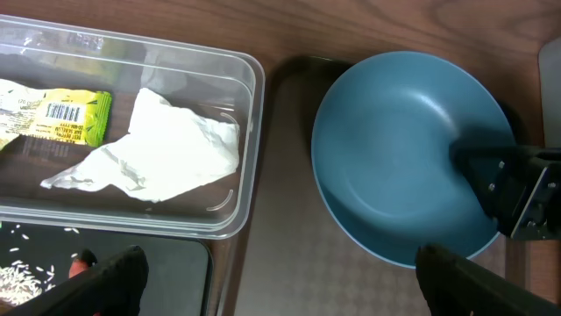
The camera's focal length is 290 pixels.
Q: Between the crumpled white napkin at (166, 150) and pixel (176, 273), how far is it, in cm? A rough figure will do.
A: 11cm
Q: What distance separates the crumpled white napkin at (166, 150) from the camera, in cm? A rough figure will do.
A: 26cm
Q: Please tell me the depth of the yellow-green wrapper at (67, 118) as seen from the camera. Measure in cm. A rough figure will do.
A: 25cm
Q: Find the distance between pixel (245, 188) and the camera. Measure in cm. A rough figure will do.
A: 24cm
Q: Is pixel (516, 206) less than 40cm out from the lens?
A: yes
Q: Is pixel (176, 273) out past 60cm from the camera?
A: no
